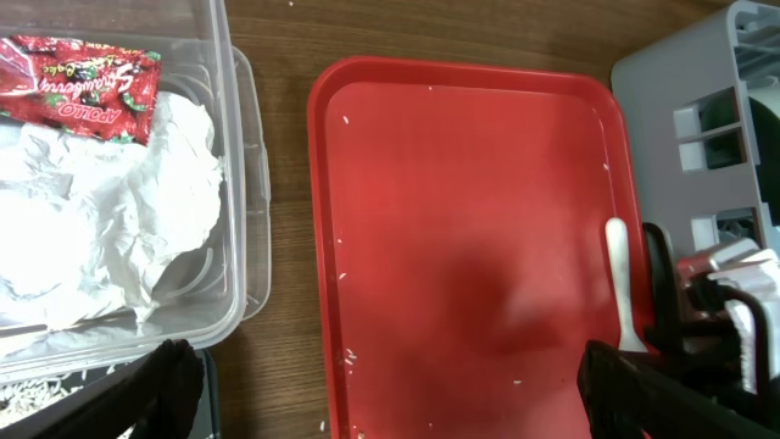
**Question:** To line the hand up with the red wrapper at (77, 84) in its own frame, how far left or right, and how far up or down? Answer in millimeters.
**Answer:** It's 178 millimeters left and 44 millimeters up.

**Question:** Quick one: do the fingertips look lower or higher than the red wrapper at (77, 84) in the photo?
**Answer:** The fingertips are lower in the photo.

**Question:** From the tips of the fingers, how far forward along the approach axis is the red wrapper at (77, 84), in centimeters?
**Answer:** About 16.3 centimeters, forward only.

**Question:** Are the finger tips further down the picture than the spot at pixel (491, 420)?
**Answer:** No.

